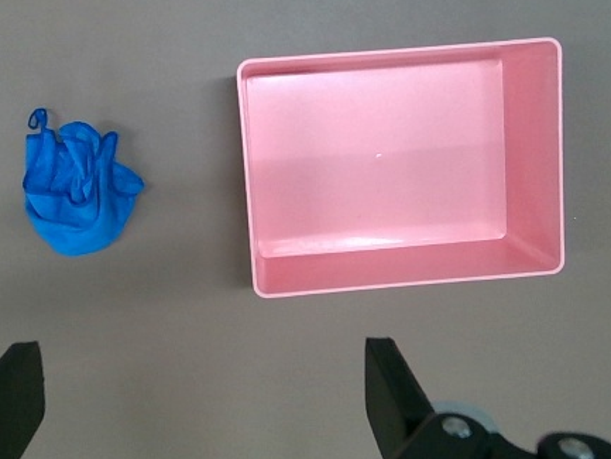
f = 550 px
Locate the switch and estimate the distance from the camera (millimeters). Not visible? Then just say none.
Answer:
none
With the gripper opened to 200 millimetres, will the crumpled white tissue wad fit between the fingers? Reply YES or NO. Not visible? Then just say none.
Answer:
none
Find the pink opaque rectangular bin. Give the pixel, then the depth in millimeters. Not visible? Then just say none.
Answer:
(400, 276), 574 millimetres
